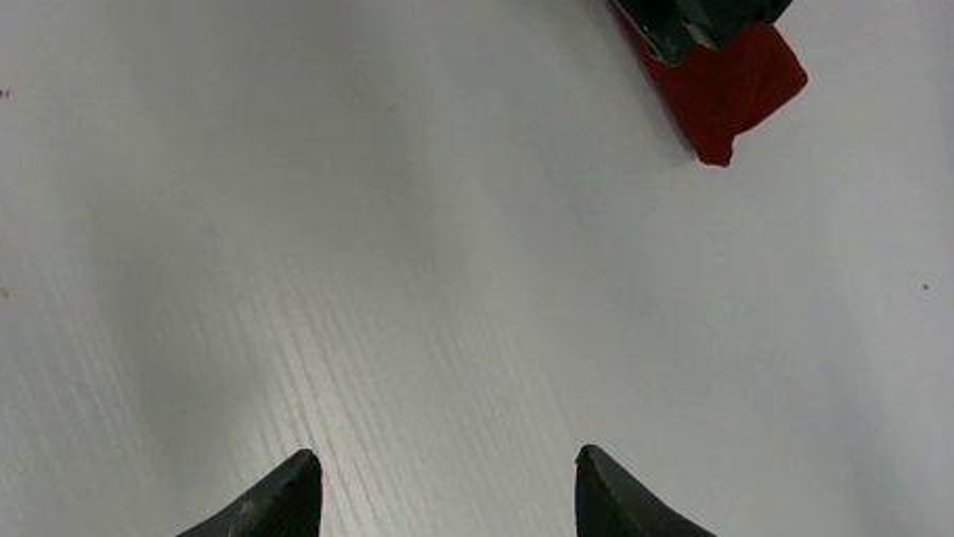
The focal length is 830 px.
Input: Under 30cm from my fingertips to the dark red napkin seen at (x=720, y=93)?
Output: Yep
